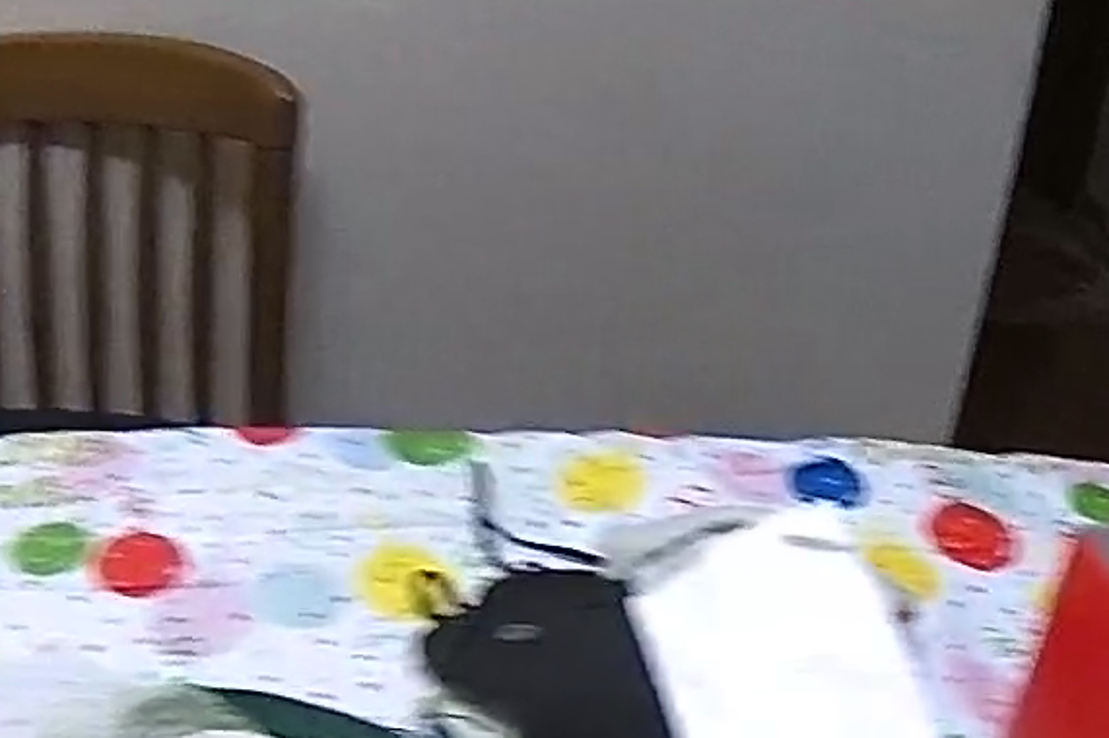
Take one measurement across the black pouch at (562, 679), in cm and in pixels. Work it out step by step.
True size: about 6.9 cm
Endpoints: (467, 710), (646, 652)
Apparent size = sqrt((646 - 467)^2 + (710 - 652)^2) = 188 px
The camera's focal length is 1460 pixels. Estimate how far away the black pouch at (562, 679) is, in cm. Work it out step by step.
Distance from the camera = focal length * true size / apparent size = 1460 * 6.9 / 188 = 53.6 cm
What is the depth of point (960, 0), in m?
1.309
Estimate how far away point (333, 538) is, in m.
0.614
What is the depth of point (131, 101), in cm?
112.1
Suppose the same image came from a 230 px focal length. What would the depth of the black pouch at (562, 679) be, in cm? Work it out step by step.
Distance from the camera = focal length * true size / apparent size = 230 * 6.9 / 188 = 8.4 cm
